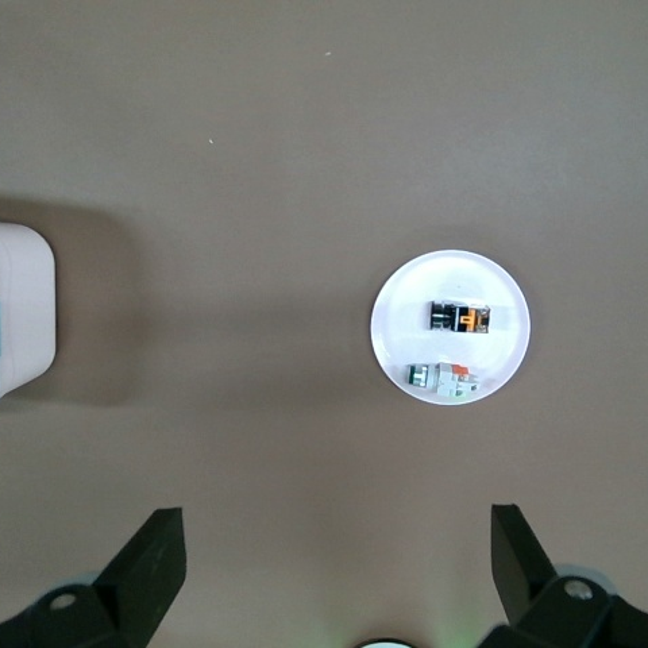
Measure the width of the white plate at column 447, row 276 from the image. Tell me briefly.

Just about 7.3 inches.

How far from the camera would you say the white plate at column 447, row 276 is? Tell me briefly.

About 24.2 inches.

